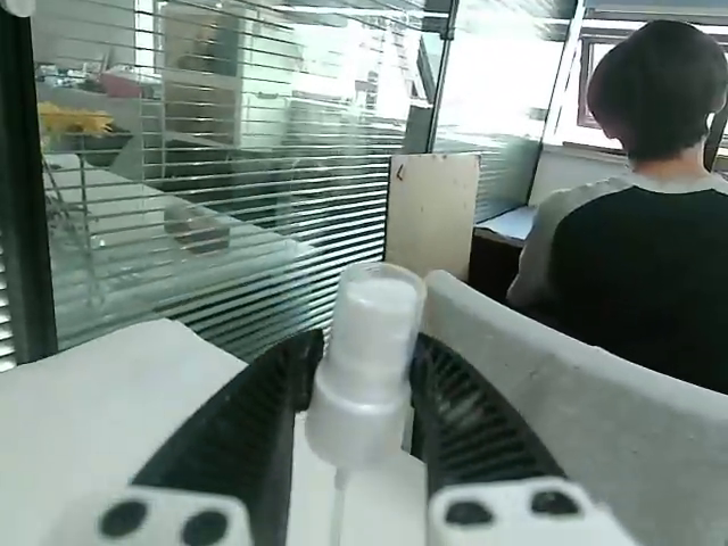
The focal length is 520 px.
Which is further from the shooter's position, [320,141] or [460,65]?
[460,65]

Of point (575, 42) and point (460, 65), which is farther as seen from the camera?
point (575, 42)

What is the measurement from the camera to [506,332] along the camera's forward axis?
55.7 centimetres

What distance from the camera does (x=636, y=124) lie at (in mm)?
903

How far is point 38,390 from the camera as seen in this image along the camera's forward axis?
2.139ft

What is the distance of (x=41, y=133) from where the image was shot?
670mm

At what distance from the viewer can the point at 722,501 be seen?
0.460 m

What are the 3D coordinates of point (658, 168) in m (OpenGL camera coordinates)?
(0.532, 0.171, -0.919)

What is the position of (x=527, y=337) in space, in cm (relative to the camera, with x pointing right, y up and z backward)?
(17.9, -7.6, -54.5)

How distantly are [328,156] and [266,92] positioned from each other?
0.240 meters

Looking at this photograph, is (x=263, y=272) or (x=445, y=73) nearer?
(x=263, y=272)

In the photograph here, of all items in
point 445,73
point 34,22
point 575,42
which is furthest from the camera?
point 575,42

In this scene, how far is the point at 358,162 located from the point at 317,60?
28.5 centimetres

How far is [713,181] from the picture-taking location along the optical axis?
882 millimetres

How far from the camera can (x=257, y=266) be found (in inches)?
42.07

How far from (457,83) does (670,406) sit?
1277 mm

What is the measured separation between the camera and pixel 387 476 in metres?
0.583

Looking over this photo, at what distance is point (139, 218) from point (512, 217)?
1.637m

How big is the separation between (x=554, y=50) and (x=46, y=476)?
2.259 m

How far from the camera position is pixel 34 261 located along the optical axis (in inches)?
26.37

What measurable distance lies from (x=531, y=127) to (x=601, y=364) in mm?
1858

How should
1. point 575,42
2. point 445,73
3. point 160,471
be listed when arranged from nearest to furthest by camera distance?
point 160,471 < point 445,73 < point 575,42

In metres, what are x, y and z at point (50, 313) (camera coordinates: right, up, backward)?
(-0.420, -0.065, -0.710)
